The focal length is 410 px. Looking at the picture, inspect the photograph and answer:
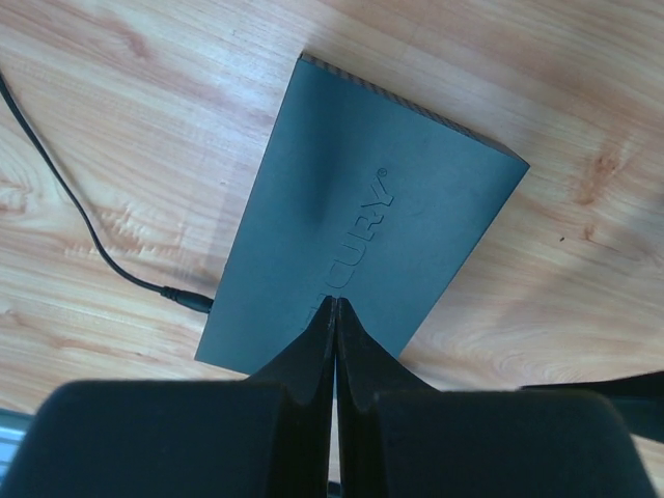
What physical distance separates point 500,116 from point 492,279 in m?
0.087

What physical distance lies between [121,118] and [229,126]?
1.82 inches

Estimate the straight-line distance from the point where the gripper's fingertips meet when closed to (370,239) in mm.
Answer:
40

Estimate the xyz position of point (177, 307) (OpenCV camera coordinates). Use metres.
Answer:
(-0.090, 0.031, 0.226)

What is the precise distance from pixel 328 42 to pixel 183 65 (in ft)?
0.195

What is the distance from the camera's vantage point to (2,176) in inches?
7.27

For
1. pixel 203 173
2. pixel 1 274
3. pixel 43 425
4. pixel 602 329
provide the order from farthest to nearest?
pixel 602 329
pixel 1 274
pixel 203 173
pixel 43 425

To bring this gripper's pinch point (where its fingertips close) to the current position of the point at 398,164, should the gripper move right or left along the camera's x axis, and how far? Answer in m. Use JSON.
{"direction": "right", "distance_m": 0.025}

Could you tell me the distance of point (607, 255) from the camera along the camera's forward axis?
0.694 feet

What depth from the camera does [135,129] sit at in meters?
0.175

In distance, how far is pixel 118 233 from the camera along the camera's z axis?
201 mm

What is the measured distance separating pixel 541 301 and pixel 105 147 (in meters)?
0.235

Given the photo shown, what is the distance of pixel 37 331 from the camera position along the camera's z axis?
233 millimetres

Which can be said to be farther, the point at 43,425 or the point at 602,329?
the point at 602,329

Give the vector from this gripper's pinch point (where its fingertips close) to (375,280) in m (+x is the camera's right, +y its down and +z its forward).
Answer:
(0.018, -0.007, 0.039)

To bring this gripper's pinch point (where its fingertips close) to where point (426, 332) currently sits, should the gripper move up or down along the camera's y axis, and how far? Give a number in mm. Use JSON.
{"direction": "down", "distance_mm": 27}

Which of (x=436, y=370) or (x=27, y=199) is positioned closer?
(x=27, y=199)

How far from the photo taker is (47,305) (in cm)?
22.4

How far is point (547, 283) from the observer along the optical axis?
221 mm

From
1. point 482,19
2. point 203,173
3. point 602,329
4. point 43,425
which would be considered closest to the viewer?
point 43,425

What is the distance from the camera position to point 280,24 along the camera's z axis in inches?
6.10

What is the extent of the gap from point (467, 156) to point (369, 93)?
0.045 metres

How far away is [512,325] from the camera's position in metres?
0.236

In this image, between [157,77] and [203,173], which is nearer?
[157,77]

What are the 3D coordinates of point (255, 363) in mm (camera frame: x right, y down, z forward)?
(-44, 59, 214)

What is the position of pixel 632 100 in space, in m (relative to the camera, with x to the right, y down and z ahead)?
(0.125, -0.065, 0.171)

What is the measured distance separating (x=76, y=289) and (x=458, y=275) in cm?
20.7
